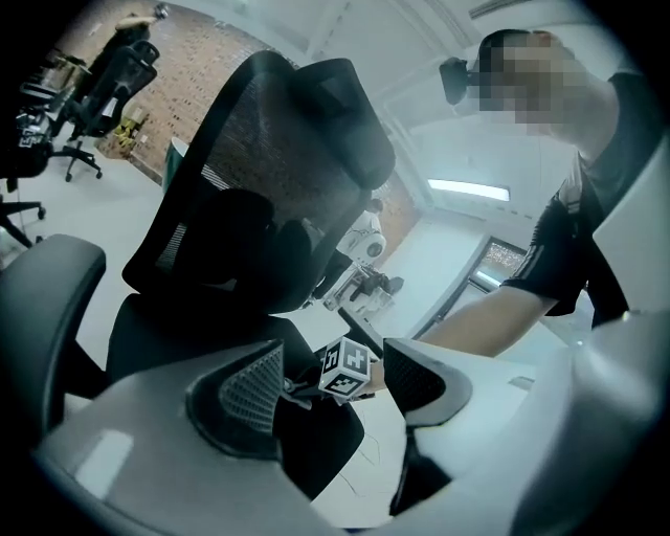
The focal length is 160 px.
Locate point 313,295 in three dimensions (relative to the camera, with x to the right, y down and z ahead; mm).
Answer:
(-295, 386, 2115)

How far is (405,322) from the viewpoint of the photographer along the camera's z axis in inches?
93.08

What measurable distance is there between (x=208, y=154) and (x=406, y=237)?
3.432m

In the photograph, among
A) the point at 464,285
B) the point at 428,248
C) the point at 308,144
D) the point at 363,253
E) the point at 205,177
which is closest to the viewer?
the point at 205,177

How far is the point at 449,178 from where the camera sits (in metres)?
2.011

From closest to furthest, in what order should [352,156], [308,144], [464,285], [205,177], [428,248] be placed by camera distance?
1. [205,177]
2. [308,144]
3. [352,156]
4. [464,285]
5. [428,248]

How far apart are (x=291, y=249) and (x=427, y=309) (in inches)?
97.72

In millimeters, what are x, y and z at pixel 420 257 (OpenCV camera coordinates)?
(1569, -191, 2716)

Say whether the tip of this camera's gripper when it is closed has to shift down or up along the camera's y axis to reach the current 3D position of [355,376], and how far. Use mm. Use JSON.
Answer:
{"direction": "down", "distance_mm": 123}

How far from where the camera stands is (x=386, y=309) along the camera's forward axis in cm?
270.9

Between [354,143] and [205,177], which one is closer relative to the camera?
[205,177]

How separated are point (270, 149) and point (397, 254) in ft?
10.414

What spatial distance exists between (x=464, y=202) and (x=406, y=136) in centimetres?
159.2

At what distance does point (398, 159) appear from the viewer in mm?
2285

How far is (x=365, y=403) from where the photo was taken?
1.118 m

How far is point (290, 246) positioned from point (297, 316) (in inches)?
57.63

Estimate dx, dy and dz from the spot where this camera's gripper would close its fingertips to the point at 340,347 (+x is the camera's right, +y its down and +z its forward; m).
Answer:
(0.002, 0.087, 0.152)

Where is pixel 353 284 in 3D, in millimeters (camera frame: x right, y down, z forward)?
(327, 307, 2842)

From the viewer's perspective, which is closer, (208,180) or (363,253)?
(208,180)

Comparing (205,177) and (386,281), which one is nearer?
(205,177)

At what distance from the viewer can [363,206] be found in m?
0.537

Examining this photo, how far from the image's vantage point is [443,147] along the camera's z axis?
160.6 cm

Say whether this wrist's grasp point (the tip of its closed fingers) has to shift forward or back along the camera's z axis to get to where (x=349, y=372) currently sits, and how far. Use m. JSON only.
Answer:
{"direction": "forward", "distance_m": 0.116}

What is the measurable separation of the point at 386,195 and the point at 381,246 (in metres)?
1.416

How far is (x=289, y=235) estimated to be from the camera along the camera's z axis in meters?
0.392

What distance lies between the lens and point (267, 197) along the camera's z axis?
308 mm

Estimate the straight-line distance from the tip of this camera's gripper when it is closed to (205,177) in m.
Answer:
0.332
